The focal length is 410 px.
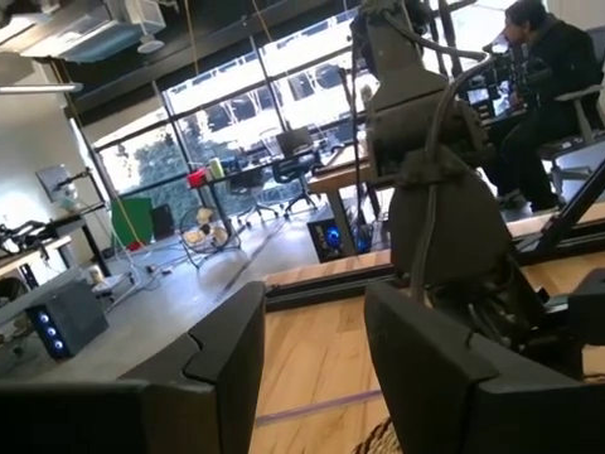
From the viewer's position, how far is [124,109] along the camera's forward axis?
5091 millimetres

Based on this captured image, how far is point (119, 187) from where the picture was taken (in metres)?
5.322

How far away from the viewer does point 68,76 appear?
513.1cm

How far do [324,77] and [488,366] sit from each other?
15.652 ft

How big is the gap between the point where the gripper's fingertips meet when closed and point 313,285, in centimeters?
70.9

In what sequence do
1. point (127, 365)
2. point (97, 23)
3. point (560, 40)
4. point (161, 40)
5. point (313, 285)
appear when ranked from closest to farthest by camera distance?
point (313, 285) < point (560, 40) < point (127, 365) < point (97, 23) < point (161, 40)

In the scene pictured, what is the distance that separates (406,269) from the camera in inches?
9.68

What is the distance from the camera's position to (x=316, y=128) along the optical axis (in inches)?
179.63

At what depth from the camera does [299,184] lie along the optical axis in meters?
4.779

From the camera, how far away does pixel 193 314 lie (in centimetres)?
331.6

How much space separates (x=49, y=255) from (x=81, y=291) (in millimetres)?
570

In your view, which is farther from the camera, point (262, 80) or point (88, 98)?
point (88, 98)

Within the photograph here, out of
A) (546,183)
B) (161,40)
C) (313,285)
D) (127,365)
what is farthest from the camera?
(161,40)

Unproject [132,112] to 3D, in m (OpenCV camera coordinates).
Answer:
(-2.164, -1.452, 5.082)

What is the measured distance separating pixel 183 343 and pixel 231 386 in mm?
11

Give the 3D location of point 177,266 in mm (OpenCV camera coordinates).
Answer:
(-1537, 486, 4902)

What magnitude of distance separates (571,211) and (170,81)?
5055mm

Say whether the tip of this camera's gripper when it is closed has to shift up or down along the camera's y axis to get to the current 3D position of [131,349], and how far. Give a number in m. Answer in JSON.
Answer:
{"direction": "down", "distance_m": 0.930}

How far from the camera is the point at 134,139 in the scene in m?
5.146

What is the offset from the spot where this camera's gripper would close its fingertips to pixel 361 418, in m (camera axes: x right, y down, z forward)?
(0.061, 0.193, 0.346)

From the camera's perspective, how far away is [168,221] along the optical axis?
5.253 metres

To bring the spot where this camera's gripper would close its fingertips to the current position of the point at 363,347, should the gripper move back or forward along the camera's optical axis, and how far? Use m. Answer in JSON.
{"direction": "forward", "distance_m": 0.474}

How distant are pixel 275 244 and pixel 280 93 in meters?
1.725

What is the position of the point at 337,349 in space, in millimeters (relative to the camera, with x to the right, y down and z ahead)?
(50, 179, 597)

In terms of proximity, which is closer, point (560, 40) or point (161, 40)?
point (560, 40)

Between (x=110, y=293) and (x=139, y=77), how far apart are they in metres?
2.657

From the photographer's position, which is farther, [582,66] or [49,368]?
[49,368]
